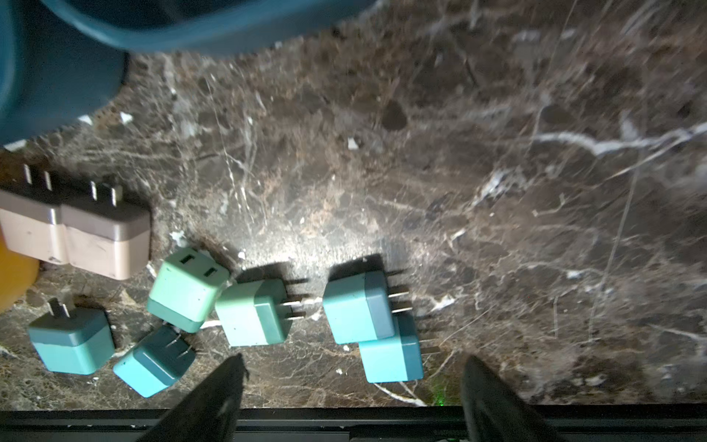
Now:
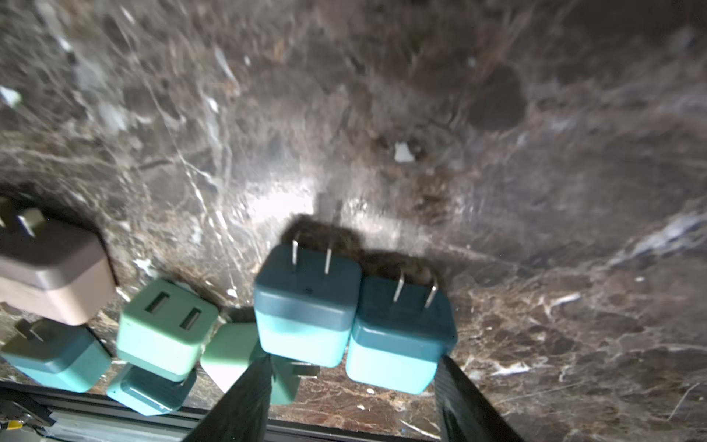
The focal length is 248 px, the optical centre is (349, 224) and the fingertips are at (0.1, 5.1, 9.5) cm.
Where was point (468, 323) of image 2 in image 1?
[406, 262]
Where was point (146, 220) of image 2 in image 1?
[189, 198]
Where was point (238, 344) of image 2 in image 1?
[245, 289]
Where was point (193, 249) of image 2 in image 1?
[219, 218]
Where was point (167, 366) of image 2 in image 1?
[186, 313]
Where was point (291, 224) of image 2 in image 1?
[289, 193]
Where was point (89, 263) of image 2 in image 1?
[142, 230]
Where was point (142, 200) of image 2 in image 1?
[191, 182]
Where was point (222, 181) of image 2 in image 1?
[248, 165]
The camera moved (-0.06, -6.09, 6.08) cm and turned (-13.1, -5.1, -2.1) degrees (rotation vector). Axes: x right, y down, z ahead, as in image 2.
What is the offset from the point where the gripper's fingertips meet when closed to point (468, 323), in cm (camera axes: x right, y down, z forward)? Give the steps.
Same point in image 1: (406, 262)
Lens distortion: small
With the camera's turn undone = (406, 262) rotated by (13.1, 5.1, 2.1) degrees = (429, 208)
Shift in y = 208 - 323 = -115 px
Pixels from centre = 208 - 224 = -16 px
Depth = (focal length * move down - pixels from centre * move ahead) / shift = (248 * (-6.09) - (-16) * 6.08) / (-115) = (-1510.32 - (-97.28)) / (-115) = -1413.04 / (-115) = 12.3 cm
Right of the camera: about 5.9 cm
Down from the camera: about 4.6 cm
From the fingertips = (right, down, depth) - fingertips = (5.9, 4.6, 12.3) - (0.1, 5.1, 9.5) = (5.8, -0.5, 2.8) cm
Between the fingers? no
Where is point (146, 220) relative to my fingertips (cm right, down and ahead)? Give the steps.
Same point in image 1: (189, 198)
Lens distortion: small
With the camera's turn undone = (189, 198) rotated by (13.1, 5.1, 2.1) degrees = (213, 136)
Shift in y = 136 - 220 = -84 px
Pixels from centre = 136 - 224 = -88 px
Depth = (focal length * move down - pixels from centre * move ahead) / shift = (248 * (-6.09) - (-88) * 6.08) / (-84) = (-1510.32 - (-535.04)) / (-84) = -975.28 / (-84) = 11.6 cm
Right of the camera = (x - centre x) * depth / focal length = (146 - 349) * 11.6 / 248 = -9.5 cm
Down from the camera = (y - centre y) * depth / focal length = (220 - 224) * 11.6 / 248 = -0.2 cm
From the fingertips = (right, down, depth) - fingertips = (-9.5, -0.2, 11.6) - (0.1, 5.1, 9.5) = (-9.6, -5.3, 2.1) cm
Between the fingers? no
